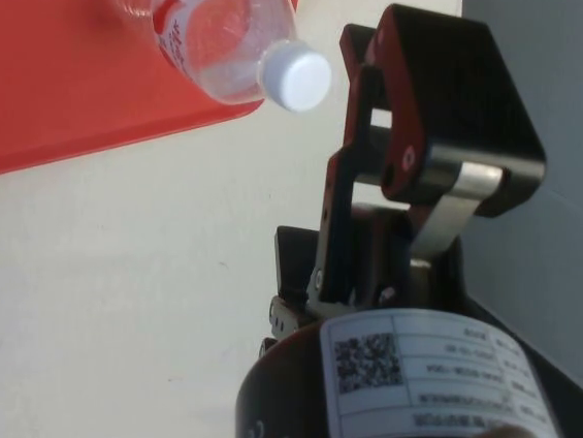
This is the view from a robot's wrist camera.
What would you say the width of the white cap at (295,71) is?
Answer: 0.037 m.
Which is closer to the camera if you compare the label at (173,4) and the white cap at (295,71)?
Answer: The white cap.
